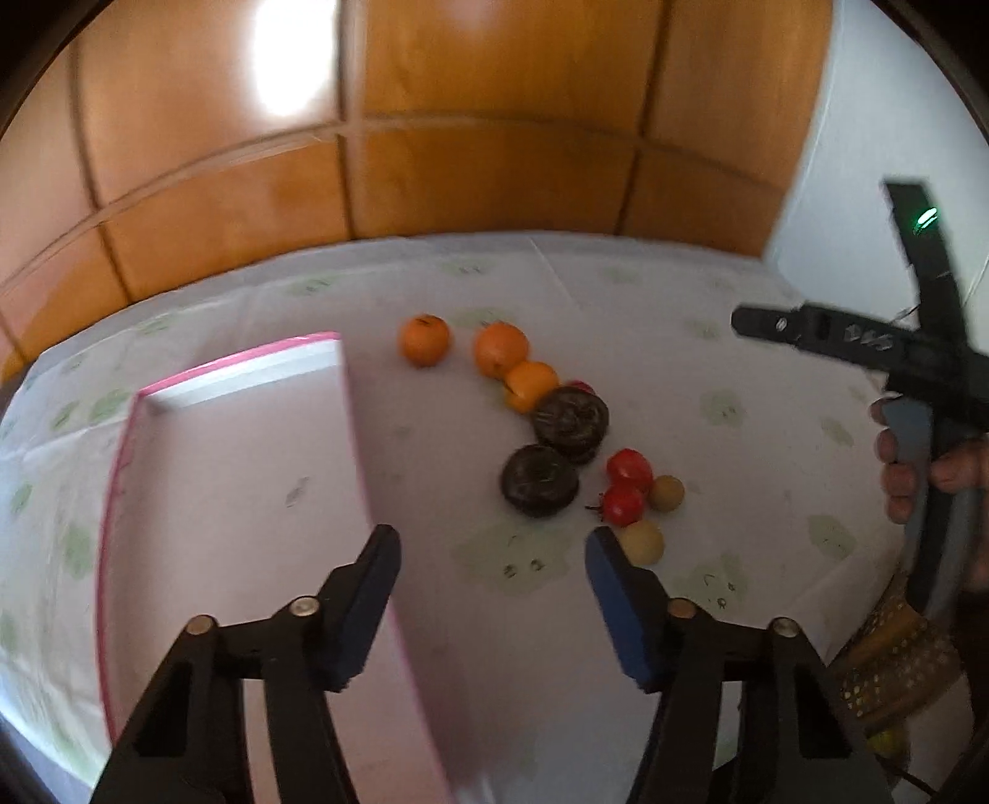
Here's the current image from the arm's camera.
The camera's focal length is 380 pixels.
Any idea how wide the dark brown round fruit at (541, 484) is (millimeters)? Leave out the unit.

45

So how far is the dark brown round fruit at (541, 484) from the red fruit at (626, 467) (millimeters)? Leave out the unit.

60

